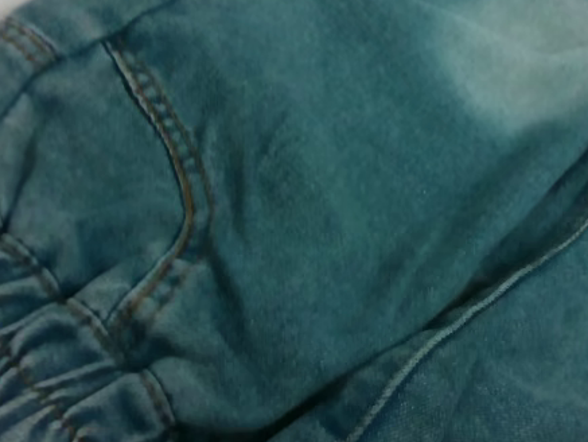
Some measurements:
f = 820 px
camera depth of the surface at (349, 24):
32 cm.
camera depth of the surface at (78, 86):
25 cm.
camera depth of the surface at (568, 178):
33 cm.
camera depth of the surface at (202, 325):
23 cm.
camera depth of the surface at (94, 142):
25 cm.
